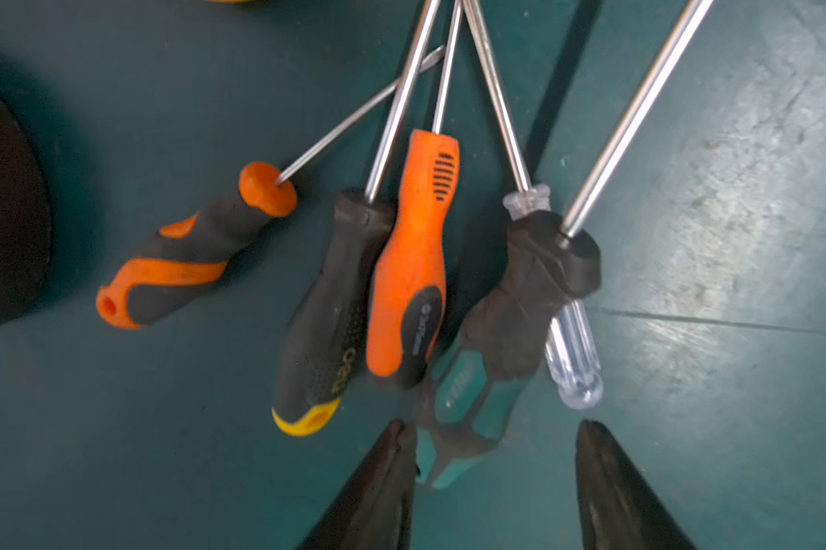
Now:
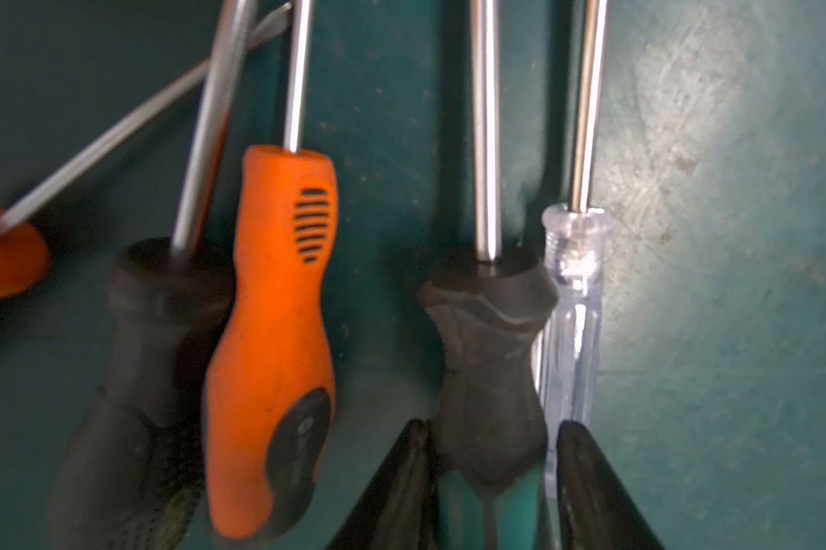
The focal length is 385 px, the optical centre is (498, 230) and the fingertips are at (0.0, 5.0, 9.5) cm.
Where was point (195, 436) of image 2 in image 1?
[364, 309]
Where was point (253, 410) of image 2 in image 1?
[398, 287]
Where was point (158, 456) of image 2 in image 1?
[345, 318]
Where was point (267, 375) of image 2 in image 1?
[408, 267]
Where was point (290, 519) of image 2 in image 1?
[412, 380]
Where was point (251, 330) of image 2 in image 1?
[403, 238]
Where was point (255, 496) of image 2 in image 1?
[392, 347]
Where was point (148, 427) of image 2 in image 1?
[342, 297]
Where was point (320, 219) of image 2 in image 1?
[447, 174]
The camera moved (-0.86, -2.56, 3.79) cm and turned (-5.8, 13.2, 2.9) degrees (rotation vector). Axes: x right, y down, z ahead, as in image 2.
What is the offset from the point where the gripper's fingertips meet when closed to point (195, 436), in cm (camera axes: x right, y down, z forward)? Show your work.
In image 1: (364, 309)
Lens distortion: small
Without the rotation = (364, 309) rotated by (5.8, -13.2, -2.9) degrees = (261, 285)
Shift in y = 285 - 436 = -151 px
Pixels from centre = 285 - 230 = 55 px
Depth = (focal length * move down - pixels from centre * move ahead) / shift = (385 * (-2.56) - 55 * 3.79) / (-151) = (-985.6 - 208.45) / (-151) = -1194.05 / (-151) = 7.9 cm
Right of the camera ~ -6.2 cm
Down from the camera ~ 4.0 cm
From the fingertips = (right, down, depth) - fingertips = (-6.2, 4.0, 7.9) - (0.0, 5.0, 9.5) = (-6.2, -1.0, -1.6) cm
Would the fingertips close on that exact spot? no
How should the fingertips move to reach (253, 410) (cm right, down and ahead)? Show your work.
In image 1: (398, 287)
Lens distortion: small
Without the rotation = (398, 287) rotated by (5.8, -13.2, -2.9) degrees = (299, 259)
Shift in y = 259 - 410 = -151 px
Pixels from centre = 259 - 230 = 29 px
Depth = (focal length * move down - pixels from centre * move ahead) / shift = (385 * (-2.56) - 29 * 3.79) / (-151) = (-985.6 - 109.91) / (-151) = -1095.51 / (-151) = 7.3 cm
Right of the camera ~ -4.7 cm
Down from the camera ~ 3.2 cm
From the fingertips = (right, down, depth) - fingertips = (-4.7, 3.2, 7.3) - (0.0, 5.0, 9.5) = (-4.7, -1.8, -2.2) cm
Would the fingertips close on that exact spot? no
